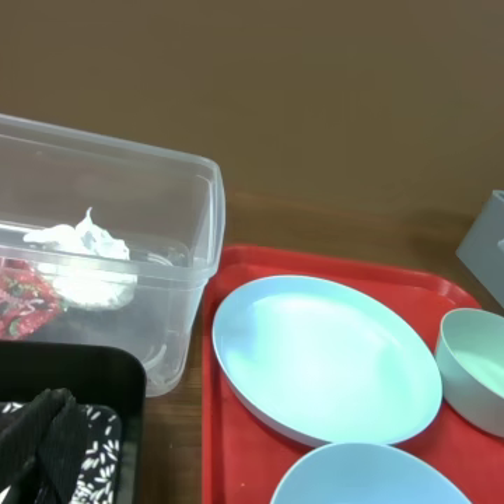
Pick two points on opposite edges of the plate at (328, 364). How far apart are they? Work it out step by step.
Actual size ≈ 17.6 cm
Edge pixels: (219, 361), (434, 361)
Size in the image = 434 - 219 = 215 px
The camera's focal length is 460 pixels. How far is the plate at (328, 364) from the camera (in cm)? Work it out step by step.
Distance = focal length · actual size / size in the image = 460 · 17.6 / 215 = 37.7 cm
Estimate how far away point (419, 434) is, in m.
0.333
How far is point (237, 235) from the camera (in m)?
0.511
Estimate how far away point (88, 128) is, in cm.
54.6
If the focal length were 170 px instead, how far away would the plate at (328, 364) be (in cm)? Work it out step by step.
Distance = focal length · actual size / size in the image = 170 · 17.6 / 215 = 13.9 cm
